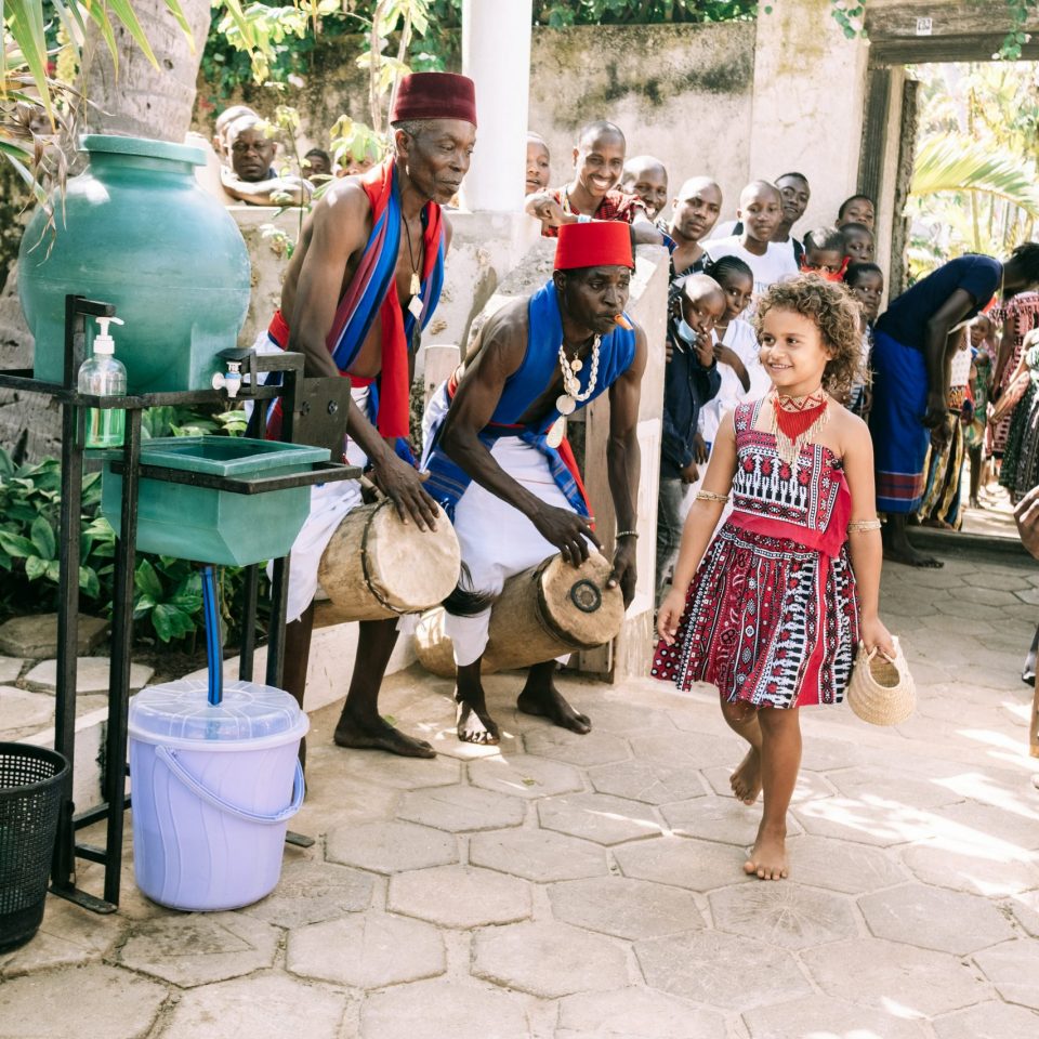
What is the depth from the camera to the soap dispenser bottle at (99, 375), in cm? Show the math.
Edge pixels: (102, 316), (102, 449)
Actual span across the line of sight ≈ 30.3 cm
Span in the image = 449 - 316 = 133 px
Focal length ≈ 1310 px
Depth = focal length * actual span / span in the image = 1310 * 30.3 / 133 = 298.4 cm
